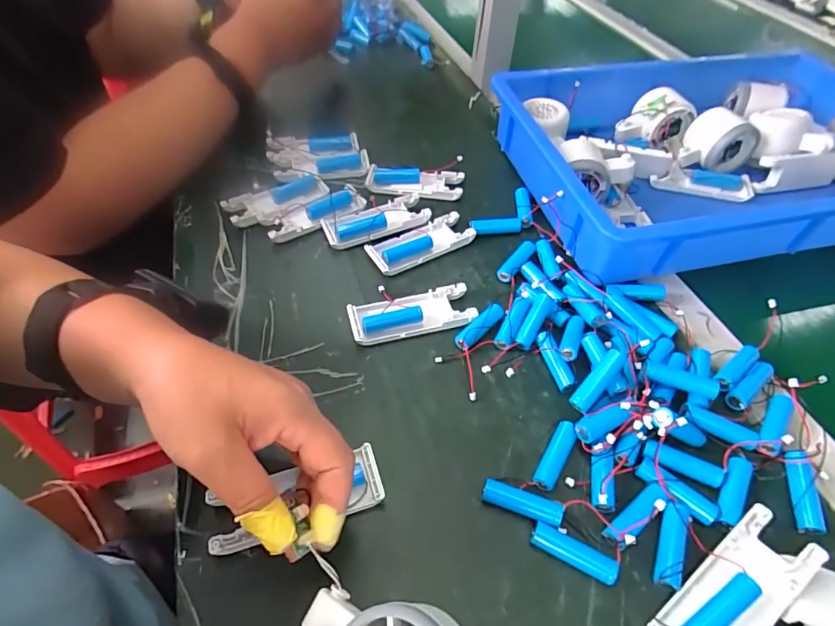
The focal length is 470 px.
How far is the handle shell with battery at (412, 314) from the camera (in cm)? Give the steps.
Edge pixels: (352, 333), (477, 309)
Physical span ≈ 10.8 cm
Apparent span = √((477 - 352)² + (333 - 309)²) = 127 px
Distance = focal length · physical span / apparent span = 470 · 10.8 / 127 = 40.0 cm
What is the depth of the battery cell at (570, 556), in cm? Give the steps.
Edge pixels: (533, 530), (618, 577)
Physical span ≈ 5.9 cm
Apparent span = √((618 - 533)² + (577 - 530)²) = 97 px
Distance = focal length · physical span / apparent span = 470 · 5.9 / 97 = 28.6 cm
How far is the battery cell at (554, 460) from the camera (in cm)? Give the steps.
Edge pixels: (571, 422), (540, 487)
Physical span ≈ 4.9 cm
Apparent span = √((571 - 540)² + (487 - 422)²) = 72 px
Distance = focal length · physical span / apparent span = 470 · 4.9 / 72 = 32.0 cm
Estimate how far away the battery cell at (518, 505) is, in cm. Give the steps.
Edge pixels: (483, 489), (562, 516)
Physical span ≈ 5.4 cm
Apparent span = √((562 - 483)² + (516 - 489)²) = 83 px
Distance = focal length · physical span / apparent span = 470 · 5.4 / 83 = 30.6 cm
